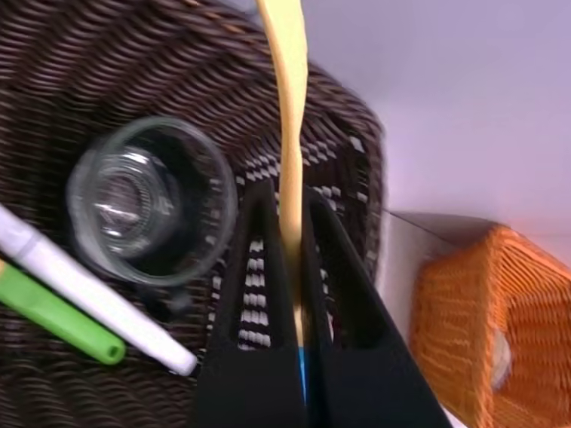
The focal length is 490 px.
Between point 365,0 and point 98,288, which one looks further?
point 98,288

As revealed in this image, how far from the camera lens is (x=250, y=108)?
9.74 inches

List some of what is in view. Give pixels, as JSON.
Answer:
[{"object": "glass cup", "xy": [151, 202]}]

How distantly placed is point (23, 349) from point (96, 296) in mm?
41

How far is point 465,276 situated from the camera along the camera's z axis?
45.0 cm

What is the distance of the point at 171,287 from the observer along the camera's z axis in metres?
0.274

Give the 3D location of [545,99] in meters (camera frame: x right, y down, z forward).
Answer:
(0.127, -0.057, 0.251)

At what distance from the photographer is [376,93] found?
261 millimetres

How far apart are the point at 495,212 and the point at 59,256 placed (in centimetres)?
35.1

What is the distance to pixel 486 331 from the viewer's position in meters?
0.421

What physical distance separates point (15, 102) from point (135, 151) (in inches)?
2.50

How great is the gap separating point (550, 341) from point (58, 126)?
23.78 inches

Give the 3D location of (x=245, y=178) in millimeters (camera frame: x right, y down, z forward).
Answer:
(-26, -23, 309)

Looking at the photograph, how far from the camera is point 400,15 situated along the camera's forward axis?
7.73 inches

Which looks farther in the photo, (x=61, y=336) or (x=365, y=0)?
(x=61, y=336)

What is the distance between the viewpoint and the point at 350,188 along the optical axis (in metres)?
0.270

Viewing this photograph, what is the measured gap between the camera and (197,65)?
21.1 centimetres

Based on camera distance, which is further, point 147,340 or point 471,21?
point 147,340
